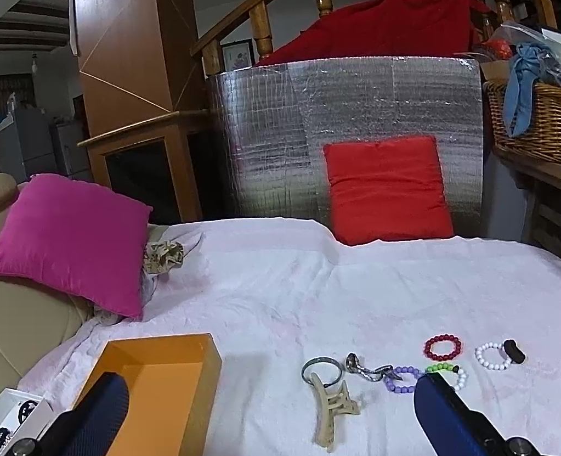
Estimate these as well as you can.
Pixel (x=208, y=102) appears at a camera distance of 125.8 cm.
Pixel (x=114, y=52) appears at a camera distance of 99.5 cm.
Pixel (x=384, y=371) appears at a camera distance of 44.6 cm.
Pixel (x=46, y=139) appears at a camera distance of 366.2 cm.
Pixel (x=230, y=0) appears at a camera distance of 371.7 cm.
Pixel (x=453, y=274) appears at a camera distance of 69.9 cm.
